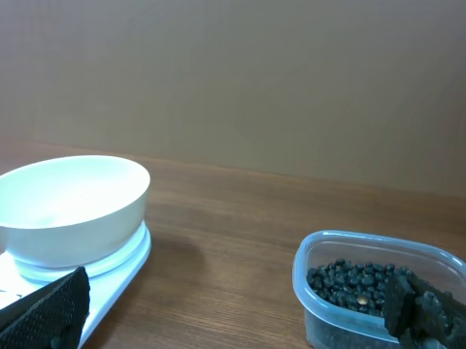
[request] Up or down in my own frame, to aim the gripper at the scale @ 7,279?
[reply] down
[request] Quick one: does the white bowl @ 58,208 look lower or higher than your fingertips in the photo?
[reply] higher
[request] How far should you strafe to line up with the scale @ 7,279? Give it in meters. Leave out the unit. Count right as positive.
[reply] -0.238
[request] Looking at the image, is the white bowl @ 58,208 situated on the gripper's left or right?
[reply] left
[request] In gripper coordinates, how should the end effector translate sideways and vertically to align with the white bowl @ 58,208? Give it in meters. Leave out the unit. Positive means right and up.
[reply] [-0.231, -0.131]
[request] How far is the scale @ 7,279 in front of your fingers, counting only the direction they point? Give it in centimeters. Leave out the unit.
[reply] 16.8
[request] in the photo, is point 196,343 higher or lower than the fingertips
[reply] lower
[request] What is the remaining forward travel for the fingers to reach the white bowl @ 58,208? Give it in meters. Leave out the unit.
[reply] 0.264
